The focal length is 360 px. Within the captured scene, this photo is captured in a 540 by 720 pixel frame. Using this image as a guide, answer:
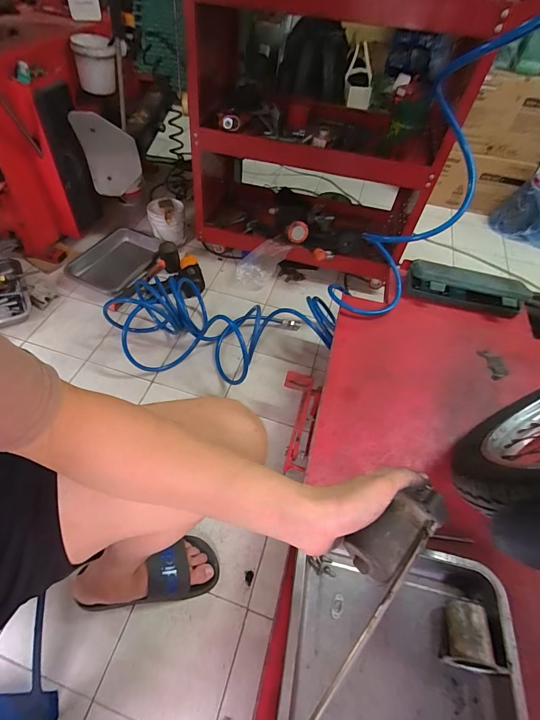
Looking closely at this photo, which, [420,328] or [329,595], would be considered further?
[420,328]

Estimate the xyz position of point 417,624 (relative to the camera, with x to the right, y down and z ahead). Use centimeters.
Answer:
(20.8, 38.0, 52.5)

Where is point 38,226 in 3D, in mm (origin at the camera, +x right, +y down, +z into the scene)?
(-751, -429, 1104)

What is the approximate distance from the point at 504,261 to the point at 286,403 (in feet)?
3.76

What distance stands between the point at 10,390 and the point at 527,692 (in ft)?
2.35

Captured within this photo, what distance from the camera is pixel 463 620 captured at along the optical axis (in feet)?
1.62

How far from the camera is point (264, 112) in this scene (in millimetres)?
1103

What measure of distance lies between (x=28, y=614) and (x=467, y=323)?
3.747 feet

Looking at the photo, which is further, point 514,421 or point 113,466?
point 514,421

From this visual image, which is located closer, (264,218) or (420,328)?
(420,328)

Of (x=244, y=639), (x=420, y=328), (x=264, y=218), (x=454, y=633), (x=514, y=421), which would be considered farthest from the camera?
(x=264, y=218)

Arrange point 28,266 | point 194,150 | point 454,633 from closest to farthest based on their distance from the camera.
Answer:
point 454,633, point 194,150, point 28,266

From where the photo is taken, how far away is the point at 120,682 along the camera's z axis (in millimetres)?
572

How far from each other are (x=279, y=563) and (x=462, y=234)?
1.48 meters

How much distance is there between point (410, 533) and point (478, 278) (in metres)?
0.84

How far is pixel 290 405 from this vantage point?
3.059 ft

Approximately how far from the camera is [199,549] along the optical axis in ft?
2.28

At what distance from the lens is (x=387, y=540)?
0.33m

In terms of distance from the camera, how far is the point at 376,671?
0.48 meters

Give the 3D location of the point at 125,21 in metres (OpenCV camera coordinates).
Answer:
(-0.474, -1.090, 1.152)

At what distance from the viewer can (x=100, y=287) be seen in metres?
1.09

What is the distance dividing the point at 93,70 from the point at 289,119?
0.61 metres

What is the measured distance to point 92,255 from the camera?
50.36 inches
